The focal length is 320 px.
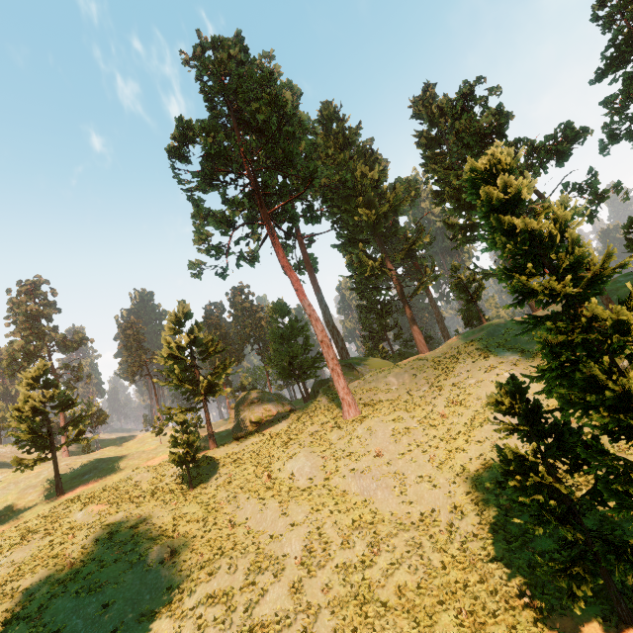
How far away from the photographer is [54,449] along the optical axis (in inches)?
1244

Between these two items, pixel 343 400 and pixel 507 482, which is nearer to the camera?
pixel 507 482

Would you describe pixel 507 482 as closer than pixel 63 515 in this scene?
Yes

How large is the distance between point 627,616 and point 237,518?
19222 mm

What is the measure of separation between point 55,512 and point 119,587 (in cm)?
1481

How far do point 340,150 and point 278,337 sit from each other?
34987mm

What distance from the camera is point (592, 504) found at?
1127 cm

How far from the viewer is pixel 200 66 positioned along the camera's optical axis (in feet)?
125

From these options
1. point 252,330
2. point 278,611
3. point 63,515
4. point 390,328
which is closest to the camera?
point 278,611

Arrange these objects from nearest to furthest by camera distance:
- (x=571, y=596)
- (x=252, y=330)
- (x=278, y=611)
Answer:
(x=571, y=596) → (x=278, y=611) → (x=252, y=330)

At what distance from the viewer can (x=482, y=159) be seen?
11.4 meters

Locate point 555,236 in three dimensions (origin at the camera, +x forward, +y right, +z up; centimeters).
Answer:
(985, 743, 248)

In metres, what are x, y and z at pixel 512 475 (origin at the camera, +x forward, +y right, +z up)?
(11.98, 7.43, -6.01)

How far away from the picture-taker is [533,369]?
2598 centimetres

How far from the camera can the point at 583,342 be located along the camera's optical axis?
10.7 meters

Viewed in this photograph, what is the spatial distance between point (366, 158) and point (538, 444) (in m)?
55.8

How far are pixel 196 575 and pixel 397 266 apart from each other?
212 feet

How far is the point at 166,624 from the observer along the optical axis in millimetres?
15656

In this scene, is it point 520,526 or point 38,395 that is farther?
point 38,395

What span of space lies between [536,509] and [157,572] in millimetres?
20164

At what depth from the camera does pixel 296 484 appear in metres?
23.3

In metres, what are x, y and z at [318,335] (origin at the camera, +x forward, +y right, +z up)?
(30.59, 0.24, -1.86)

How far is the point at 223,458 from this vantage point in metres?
30.6
